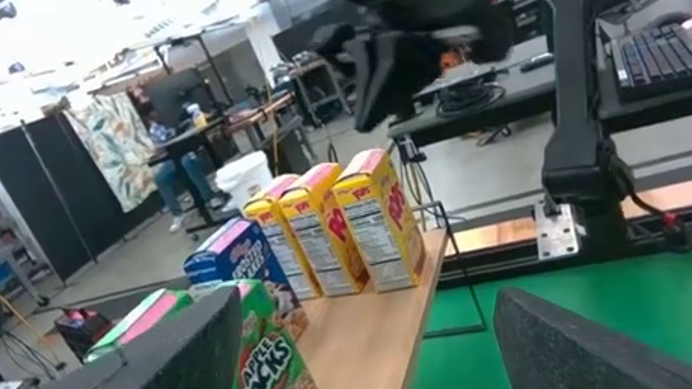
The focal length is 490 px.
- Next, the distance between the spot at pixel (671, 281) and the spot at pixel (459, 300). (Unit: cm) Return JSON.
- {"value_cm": 24.7}
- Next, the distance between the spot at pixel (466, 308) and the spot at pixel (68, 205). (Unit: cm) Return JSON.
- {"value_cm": 529.6}
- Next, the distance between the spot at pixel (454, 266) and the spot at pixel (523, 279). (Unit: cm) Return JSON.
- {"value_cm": 10.8}
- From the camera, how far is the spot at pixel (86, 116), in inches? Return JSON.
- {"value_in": 195.4}
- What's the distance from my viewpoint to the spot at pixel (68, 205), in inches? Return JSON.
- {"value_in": 195.7}
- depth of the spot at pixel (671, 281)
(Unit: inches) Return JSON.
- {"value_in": 22.0}
